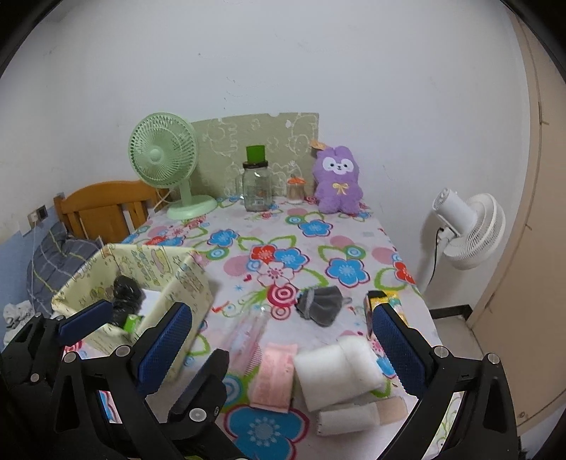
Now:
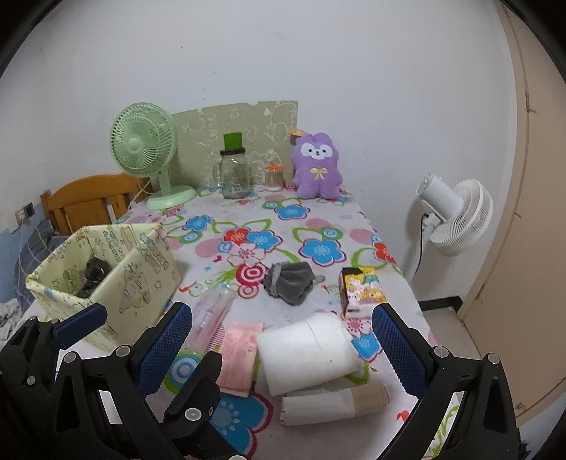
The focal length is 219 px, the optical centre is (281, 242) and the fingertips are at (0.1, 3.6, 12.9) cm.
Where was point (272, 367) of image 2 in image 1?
[308, 385]
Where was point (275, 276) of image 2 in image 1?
[309, 301]
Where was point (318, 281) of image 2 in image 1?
[345, 303]
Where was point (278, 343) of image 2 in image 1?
[313, 363]
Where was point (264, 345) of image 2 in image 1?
[301, 365]
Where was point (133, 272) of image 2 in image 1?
[173, 300]
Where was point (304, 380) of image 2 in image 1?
[336, 396]
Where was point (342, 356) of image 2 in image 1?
[368, 374]
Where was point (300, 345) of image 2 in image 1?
[333, 365]
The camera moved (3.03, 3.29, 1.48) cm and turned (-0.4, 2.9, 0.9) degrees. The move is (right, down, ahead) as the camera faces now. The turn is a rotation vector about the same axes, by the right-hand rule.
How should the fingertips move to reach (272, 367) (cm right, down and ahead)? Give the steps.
Same point in image 1: (308, 385)
Lens distortion: too large to triangulate
Estimated depth ~ 17.7 cm
Right of the camera ~ -0.8 cm
Down from the camera ~ 11.5 cm
From the fingertips = (right, down, depth) - fingertips = (-0.8, 11.5, 17.7) - (0.1, 3.6, 12.9) = (-0.9, 7.9, 4.8) cm
Between the fingers? no
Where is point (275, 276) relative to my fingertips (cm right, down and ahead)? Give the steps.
Same point in image 1: (309, 301)
Lens distortion: small
Corrected for the turn = (309, 301) rotated by (0.4, -2.9, -0.9) degrees = (299, 299)
Shift in x = 299 - 275 = 24 px
Pixels from centre = 299 - 281 = 18 px
Depth = (focal length * move right - pixels from centre * move ahead) / shift = (219 * 3.03 - 18 * 1.48) / 24 = (663.57 - 26.64) / 24 = 636.93 / 24 = 26.5 cm
Right of the camera = (x - centre x) * depth / focal length = (275 - 281) * 26.5 / 219 = -0.7 cm
Down from the camera = (y - centre y) * depth / focal length = (276 - 242) * 26.5 / 219 = 4.1 cm
From the fingertips = (right, down, depth) - fingertips = (-0.7, 4.1, 26.5) - (0.1, 3.6, 12.9) = (-0.8, 0.5, 13.6) cm
Between the fingers? no
